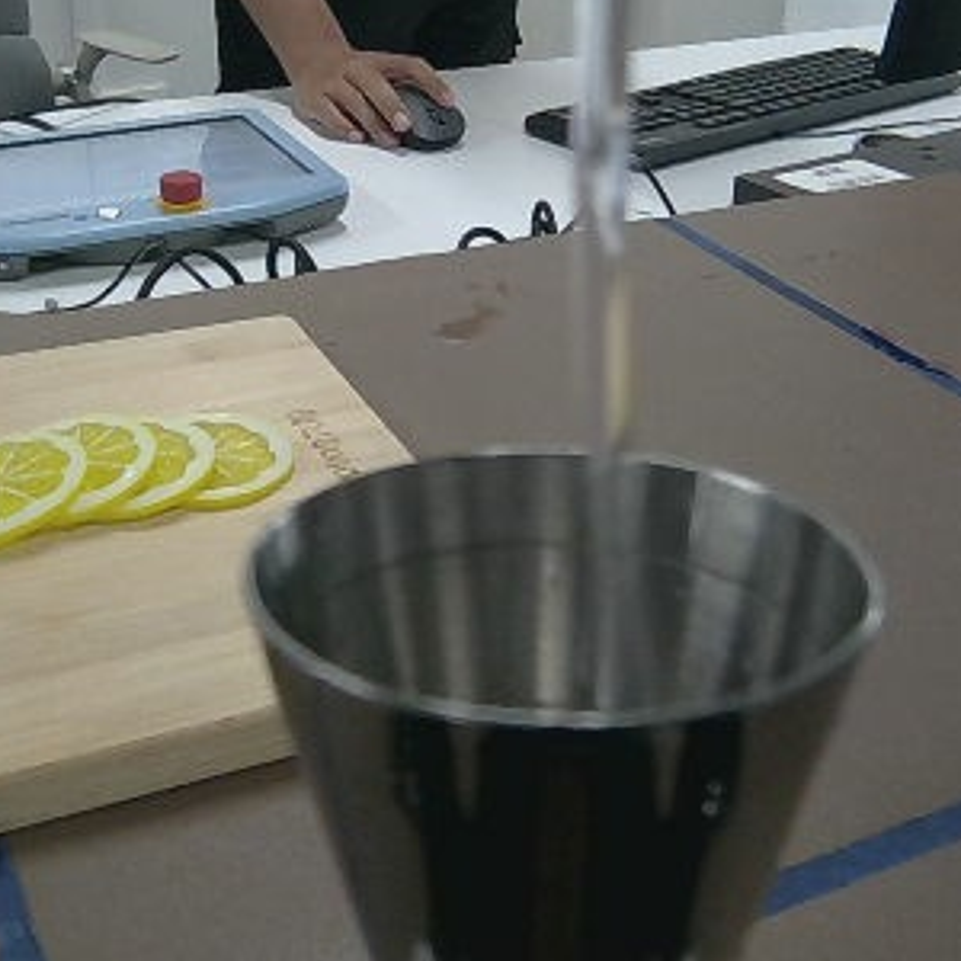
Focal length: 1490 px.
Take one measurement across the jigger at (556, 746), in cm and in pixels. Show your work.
Real span ≈ 3.9 cm
Endpoints: (299, 746), (824, 746)
Span in the image = 824 − 299 = 525 px
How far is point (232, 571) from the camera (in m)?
0.431
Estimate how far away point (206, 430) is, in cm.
50.7
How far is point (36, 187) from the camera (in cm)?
103.5
